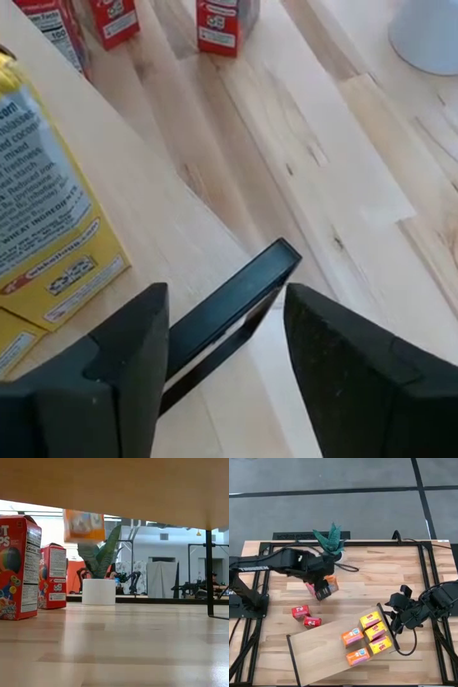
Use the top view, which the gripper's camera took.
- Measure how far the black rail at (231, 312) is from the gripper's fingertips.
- 2.8 cm
